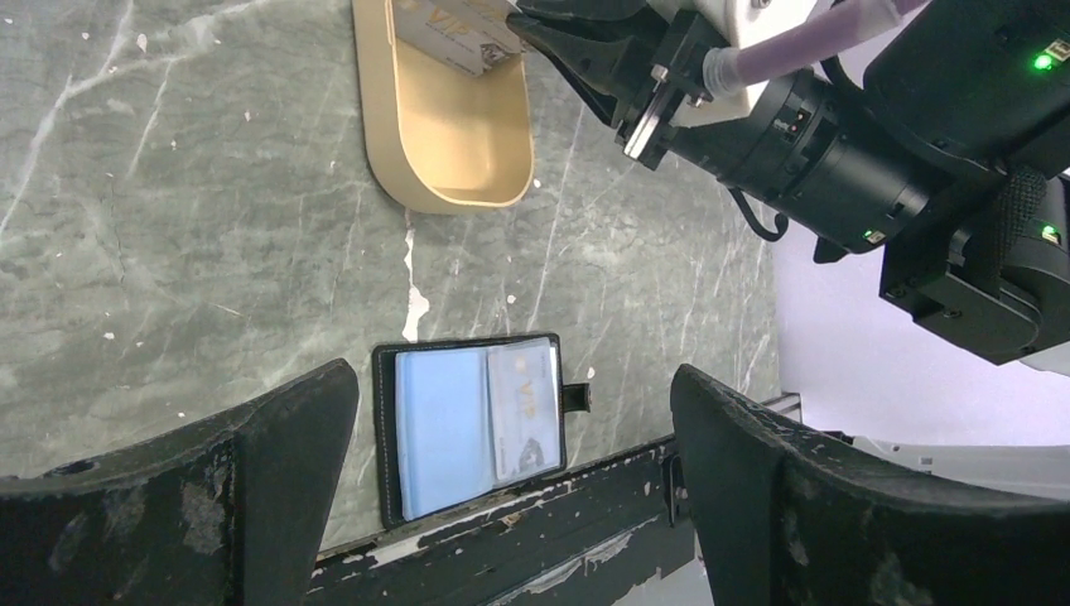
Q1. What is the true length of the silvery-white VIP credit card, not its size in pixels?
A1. Approximately 9.5 cm

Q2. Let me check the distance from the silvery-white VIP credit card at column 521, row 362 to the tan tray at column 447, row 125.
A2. Approximately 16.7 cm

